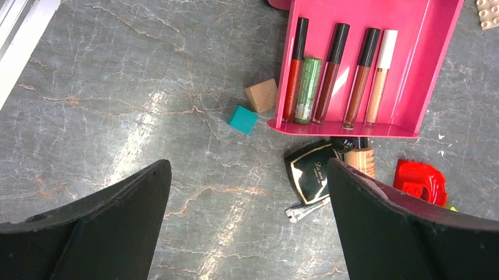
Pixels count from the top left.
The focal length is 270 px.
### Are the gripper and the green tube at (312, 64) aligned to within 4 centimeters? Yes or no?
No.

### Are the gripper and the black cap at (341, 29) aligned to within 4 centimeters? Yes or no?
No.

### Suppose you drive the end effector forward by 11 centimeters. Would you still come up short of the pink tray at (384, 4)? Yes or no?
Yes.

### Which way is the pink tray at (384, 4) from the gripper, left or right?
Right.

